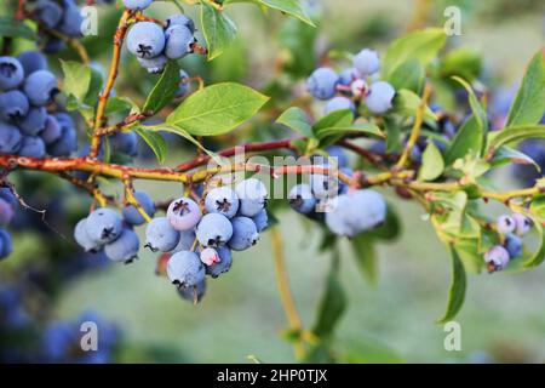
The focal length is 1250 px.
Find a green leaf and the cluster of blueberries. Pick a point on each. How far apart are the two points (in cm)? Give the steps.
Green leaf: at (217, 109), depth ≈ 50.0 cm
Cluster of blueberries: at (183, 232), depth ≈ 48.3 cm
Offset in the image plane ≈ 5.0 cm
Depth offset = 50.0 − 48.3 = 1.7 cm
Total distance = √(offset in the image plane² + depth offset²) = √(5.0² + 1.7²) = 5.3 cm
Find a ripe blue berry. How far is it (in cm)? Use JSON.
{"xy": [185, 269], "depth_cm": 46.8}
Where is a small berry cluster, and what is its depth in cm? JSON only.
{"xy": [338, 200], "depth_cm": 50.8}
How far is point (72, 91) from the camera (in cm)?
54.1
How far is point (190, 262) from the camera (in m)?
0.47
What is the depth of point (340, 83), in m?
0.58
